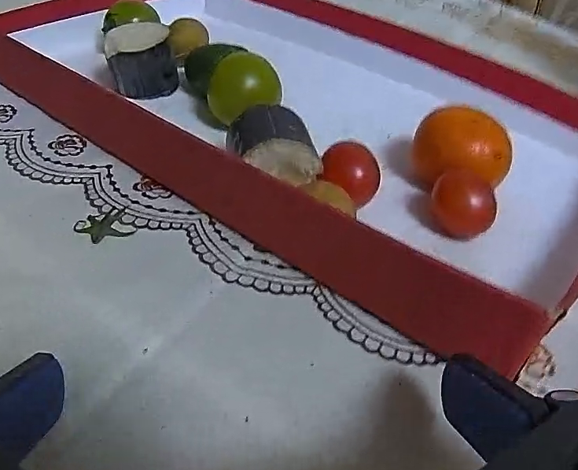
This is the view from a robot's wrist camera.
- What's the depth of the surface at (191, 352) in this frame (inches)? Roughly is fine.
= 7
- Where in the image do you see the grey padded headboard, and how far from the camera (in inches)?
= Grey padded headboard not found
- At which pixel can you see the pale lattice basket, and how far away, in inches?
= Not visible
